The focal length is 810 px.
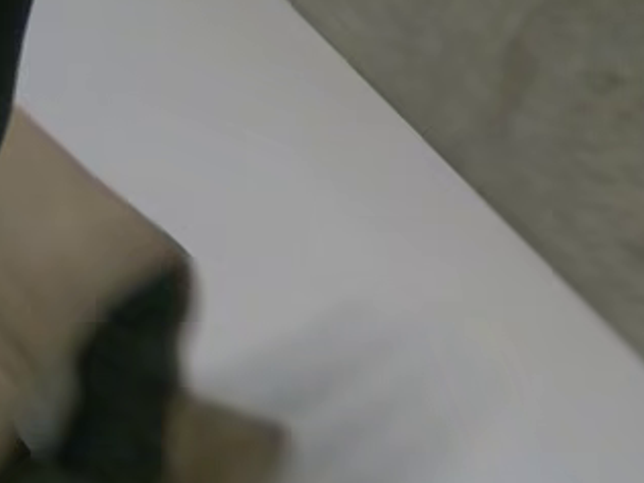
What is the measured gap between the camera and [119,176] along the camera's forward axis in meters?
0.543

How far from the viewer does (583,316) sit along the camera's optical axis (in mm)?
646

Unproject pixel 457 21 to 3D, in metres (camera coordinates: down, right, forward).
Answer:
(-0.191, 0.117, 0.675)

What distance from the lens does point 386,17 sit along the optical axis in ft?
2.347

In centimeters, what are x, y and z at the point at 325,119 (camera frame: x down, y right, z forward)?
(-10.2, 0.3, 66.9)

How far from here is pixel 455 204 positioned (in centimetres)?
67.0

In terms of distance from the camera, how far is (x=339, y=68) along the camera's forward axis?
0.731 meters

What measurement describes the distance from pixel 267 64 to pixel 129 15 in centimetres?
11.9

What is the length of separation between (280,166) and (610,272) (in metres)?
0.281

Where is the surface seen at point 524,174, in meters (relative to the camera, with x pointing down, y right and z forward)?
(-0.057, 0.172, 0.669)

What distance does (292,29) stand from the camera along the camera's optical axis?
0.737m

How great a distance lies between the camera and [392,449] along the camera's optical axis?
0.505 m

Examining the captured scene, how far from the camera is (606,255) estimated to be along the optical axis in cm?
64.2

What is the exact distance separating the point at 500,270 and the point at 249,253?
21.1cm

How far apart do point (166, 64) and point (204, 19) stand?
8.0 cm

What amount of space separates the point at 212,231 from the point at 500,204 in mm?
268

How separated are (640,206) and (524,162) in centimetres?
10.4

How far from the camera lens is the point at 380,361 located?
1.753 ft
